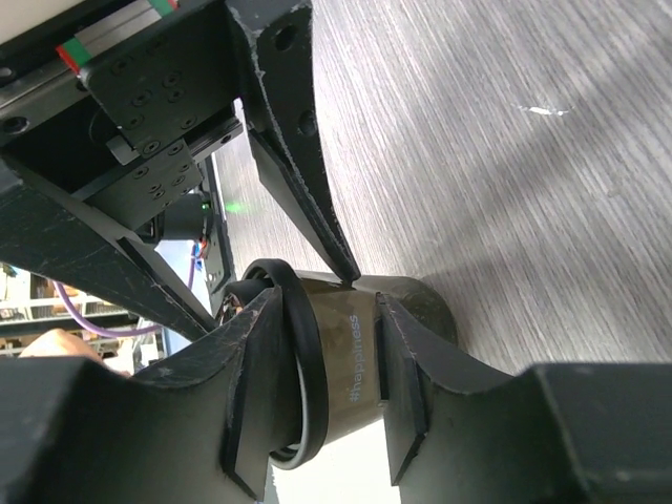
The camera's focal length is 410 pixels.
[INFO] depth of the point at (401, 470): 8.7 cm
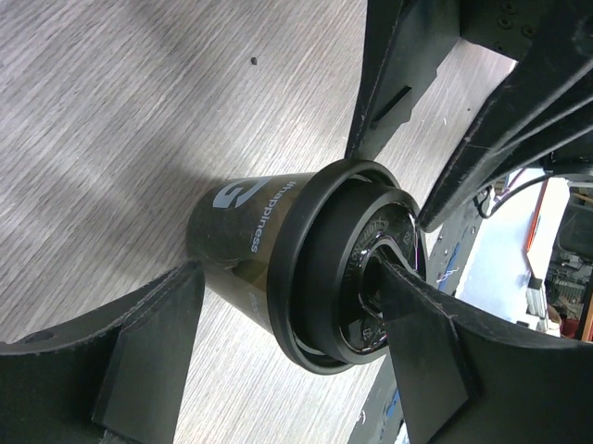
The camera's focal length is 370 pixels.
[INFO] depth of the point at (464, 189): 13.0 cm
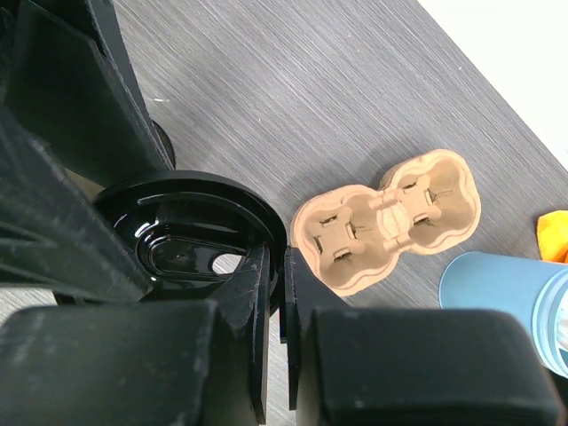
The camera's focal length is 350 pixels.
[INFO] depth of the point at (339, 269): 37.7 cm
